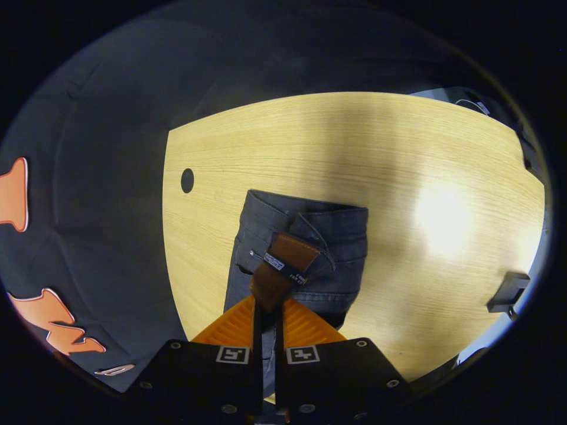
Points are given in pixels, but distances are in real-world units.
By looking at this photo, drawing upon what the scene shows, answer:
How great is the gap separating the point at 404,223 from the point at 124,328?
757mm

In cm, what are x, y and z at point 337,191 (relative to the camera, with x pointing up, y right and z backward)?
(2.6, 5.9, -19.9)

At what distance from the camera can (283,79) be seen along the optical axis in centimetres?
49.9

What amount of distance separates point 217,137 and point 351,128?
23.1 cm

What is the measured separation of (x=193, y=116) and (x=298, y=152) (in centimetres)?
41.9

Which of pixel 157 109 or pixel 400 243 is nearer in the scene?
pixel 400 243

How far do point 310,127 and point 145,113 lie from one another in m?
0.421

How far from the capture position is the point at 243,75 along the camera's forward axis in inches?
16.42

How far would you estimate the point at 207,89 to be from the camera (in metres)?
0.395

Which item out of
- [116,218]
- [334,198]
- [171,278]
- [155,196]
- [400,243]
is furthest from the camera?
[171,278]

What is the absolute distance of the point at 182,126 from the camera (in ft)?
1.220

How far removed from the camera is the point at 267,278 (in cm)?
13.1

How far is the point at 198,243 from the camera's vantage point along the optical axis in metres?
0.357

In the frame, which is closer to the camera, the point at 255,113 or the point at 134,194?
the point at 255,113

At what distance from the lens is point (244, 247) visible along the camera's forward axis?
0.260m

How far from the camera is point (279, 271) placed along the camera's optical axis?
13.0 cm

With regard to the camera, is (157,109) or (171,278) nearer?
(157,109)

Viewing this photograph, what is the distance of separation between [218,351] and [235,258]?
22.7cm

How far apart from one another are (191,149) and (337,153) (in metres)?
0.303

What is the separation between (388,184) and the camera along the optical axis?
168 mm

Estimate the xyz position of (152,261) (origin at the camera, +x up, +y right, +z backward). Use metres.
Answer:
(-0.161, -0.376, -0.435)

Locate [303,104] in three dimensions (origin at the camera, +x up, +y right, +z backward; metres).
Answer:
(0.158, 0.029, -0.208)

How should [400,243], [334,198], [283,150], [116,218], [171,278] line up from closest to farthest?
1. [400,243]
2. [334,198]
3. [283,150]
4. [116,218]
5. [171,278]
